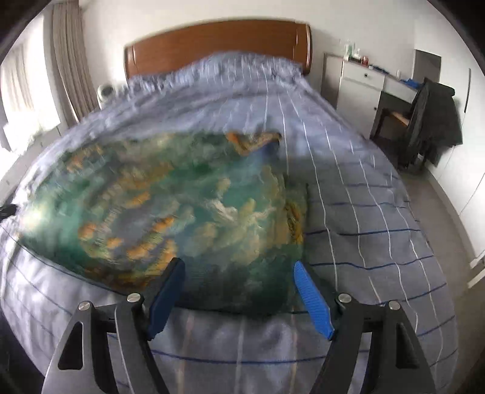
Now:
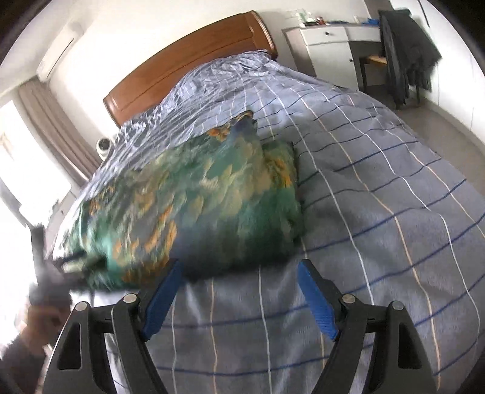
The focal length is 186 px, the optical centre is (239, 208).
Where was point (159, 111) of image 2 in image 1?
[173, 80]
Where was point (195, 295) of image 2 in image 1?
[170, 323]
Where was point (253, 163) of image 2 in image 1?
[277, 207]
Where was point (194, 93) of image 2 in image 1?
[214, 75]
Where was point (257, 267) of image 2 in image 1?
[242, 313]
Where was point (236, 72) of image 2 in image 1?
[264, 73]
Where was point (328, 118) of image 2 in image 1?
[348, 171]
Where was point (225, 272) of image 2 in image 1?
[207, 308]
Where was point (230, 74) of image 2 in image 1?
[257, 72]
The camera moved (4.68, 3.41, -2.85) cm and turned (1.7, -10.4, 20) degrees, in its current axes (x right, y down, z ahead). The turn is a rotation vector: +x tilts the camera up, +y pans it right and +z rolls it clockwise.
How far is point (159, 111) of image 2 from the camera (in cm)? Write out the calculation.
In image 1: (173, 80)
Lens distortion: too large to triangulate
Estimated depth ≈ 130.9 cm
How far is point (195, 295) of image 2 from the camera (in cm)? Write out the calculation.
In image 1: (170, 323)
Lens distortion: too large to triangulate
Estimated depth ≈ 17.8 cm
